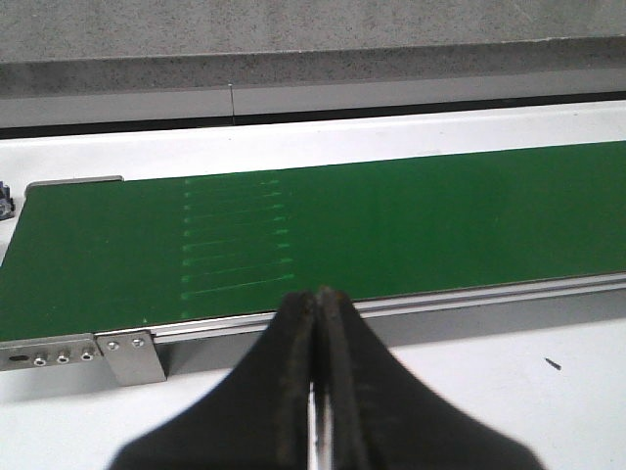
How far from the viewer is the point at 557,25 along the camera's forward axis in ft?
1.933

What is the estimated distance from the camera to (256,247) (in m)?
0.369

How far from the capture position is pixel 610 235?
0.384 m

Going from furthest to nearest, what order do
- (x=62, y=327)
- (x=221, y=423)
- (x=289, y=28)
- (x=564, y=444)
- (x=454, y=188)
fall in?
(x=289, y=28) > (x=454, y=188) > (x=564, y=444) > (x=62, y=327) > (x=221, y=423)

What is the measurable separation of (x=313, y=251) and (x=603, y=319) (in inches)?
10.13

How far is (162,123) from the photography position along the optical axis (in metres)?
0.580

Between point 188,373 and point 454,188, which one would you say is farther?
point 454,188

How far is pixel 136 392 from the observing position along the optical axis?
35.7cm

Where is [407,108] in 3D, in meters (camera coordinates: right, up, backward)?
(0.120, 0.135, -0.618)

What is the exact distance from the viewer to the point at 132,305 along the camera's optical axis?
1.079 feet

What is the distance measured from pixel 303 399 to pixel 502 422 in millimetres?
327

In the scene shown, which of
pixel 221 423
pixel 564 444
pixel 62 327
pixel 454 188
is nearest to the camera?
pixel 221 423

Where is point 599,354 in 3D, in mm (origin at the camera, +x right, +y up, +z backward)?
(228, -113, -387)

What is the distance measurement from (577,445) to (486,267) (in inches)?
5.31

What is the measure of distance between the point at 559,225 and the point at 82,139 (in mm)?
505

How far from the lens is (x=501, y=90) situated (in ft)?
2.041

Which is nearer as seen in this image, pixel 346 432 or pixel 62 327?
pixel 346 432

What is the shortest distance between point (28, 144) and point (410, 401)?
0.597 metres

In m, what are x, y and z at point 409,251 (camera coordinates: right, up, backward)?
(0.074, -0.029, -0.369)

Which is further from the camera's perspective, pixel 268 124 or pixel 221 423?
pixel 268 124

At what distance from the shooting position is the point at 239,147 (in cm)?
55.9

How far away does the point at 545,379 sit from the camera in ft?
1.217

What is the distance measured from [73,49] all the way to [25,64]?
4.9 cm
